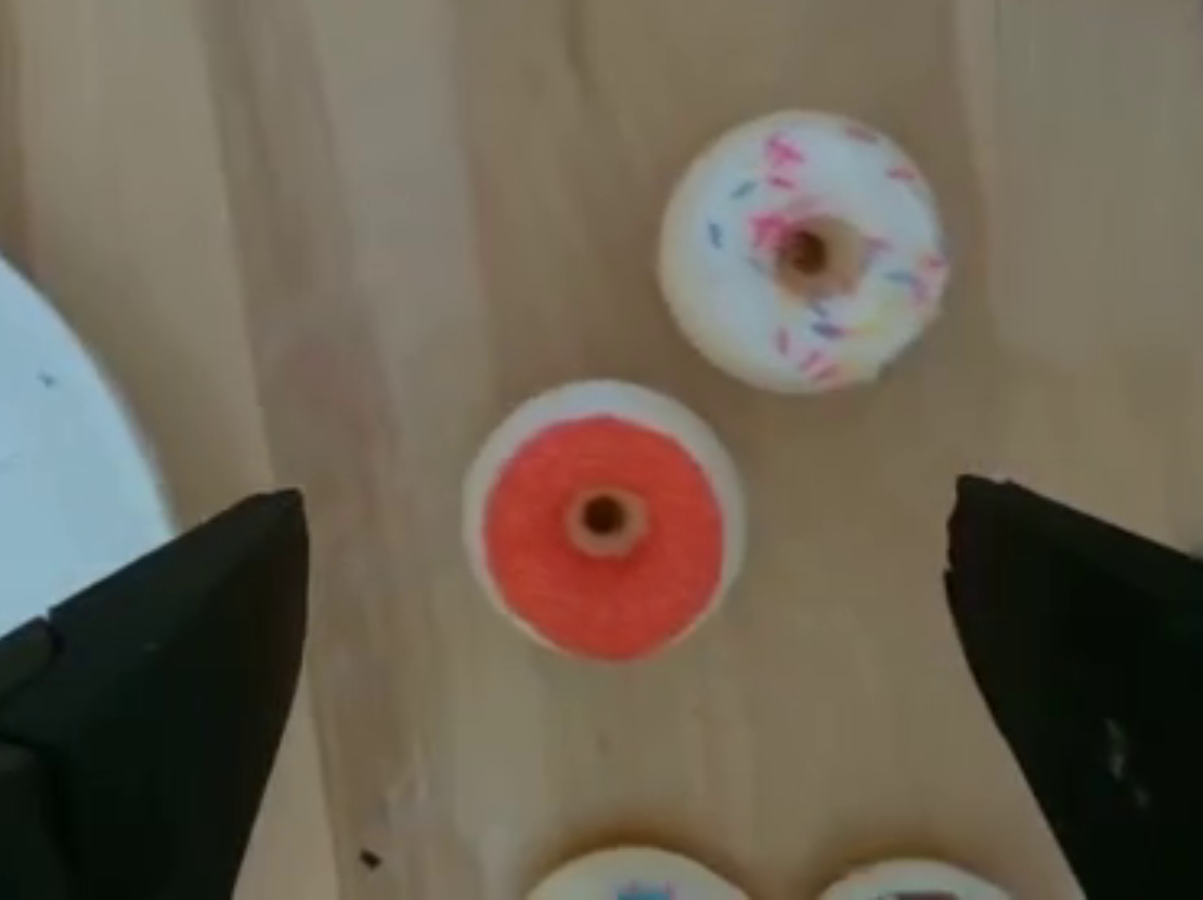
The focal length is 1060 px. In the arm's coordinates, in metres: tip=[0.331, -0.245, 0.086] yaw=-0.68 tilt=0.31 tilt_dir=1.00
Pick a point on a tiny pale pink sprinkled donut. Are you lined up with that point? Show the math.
Tiny pale pink sprinkled donut: pixel (804, 255)
Going straight down, the gripper lands at: (598, 424)
Offset right in the image ~ 0.035 m
Offset up in the image ~ 0.028 m
Image right, in the arm's axes = (cos(yaw), sin(yaw)) = (cos(-0.68), sin(-0.68)) = (0.778, -0.629)
Image up, in the arm's axes = (-sin(yaw), cos(yaw)) = (0.629, 0.778)
Move = offset right * image right + offset up * image up = 0.035 * (0.778, -0.629) + 0.028 * (0.629, 0.778) = (0.045, 0.000) m
Target = tip + move = (0.331, -0.245) + (0.045, 0.000) = (0.376, -0.245) m
Length of the move = sqrt(0.045**2 + 0.000**2) = 0.045 m
Lined up (within 0.02 m)? 0.045 >= 0.02, so no
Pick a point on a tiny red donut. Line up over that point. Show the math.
Tiny red donut: pixel (606, 521)
Going straight down, the gripper lands at: (598, 424)
Offset right in the image ~ 0.001 m
Offset up in the image ~ -0.017 m
Image right, in the arm's axes = (cos(yaw), sin(yaw)) = (cos(-0.68), sin(-0.68)) = (0.778, -0.629)
Image up, in the arm's axes = (-sin(yaw), cos(yaw)) = (0.629, 0.778)
Move = offset right * image right + offset up * image up = 0.001 * (0.778, -0.629) + (-0.017) * (0.629, 0.778) = (-0.010, -0.014) m
Target = tip + move = (0.331, -0.245) + (-0.010, -0.014) = (0.321, -0.259) m
Length of the move = sqrt((-0.010)**2 + (-0.014)**2) = 0.017 m
Lined up before the move (within 0.02 m)? 0.017 < 0.02, so yes
